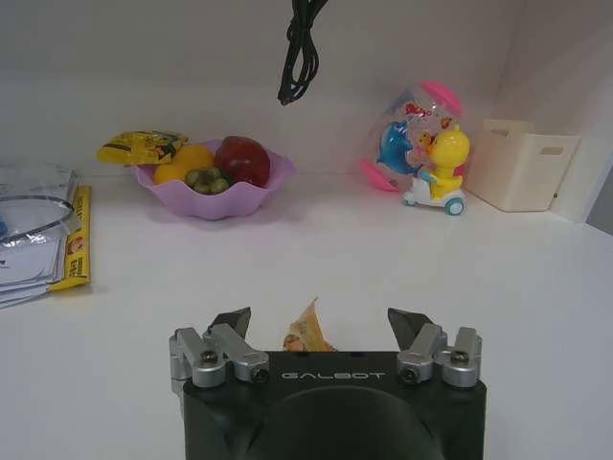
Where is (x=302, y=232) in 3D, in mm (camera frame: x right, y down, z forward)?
(-1, 0, 459)

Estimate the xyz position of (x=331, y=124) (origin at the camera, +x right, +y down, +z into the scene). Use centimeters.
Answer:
(4.9, -18.4, 63.7)

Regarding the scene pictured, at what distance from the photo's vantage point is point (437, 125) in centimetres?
54.2

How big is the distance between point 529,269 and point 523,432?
9.37 inches

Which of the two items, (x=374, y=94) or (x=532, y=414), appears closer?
(x=532, y=414)

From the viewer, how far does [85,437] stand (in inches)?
8.19

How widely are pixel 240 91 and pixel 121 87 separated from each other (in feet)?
0.554

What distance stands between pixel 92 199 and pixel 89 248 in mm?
138

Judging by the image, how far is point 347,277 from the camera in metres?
0.377

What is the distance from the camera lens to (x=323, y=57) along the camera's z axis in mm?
583

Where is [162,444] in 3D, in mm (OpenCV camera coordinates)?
(-79, 119, 208)

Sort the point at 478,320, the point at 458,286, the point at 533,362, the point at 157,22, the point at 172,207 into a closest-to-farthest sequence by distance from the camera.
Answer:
the point at 533,362 → the point at 478,320 → the point at 458,286 → the point at 172,207 → the point at 157,22

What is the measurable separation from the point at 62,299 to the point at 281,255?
203mm

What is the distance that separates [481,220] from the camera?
54.0 cm

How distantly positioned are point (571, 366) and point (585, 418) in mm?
51

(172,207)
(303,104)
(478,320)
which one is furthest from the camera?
(303,104)

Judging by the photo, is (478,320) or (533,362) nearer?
(533,362)

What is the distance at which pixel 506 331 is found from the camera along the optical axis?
1.062ft

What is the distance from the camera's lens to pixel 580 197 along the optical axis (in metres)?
0.557

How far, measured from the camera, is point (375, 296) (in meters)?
0.352

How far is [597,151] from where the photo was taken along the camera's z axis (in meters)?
0.535

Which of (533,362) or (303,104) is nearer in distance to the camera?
(533,362)

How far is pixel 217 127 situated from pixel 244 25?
0.152 metres
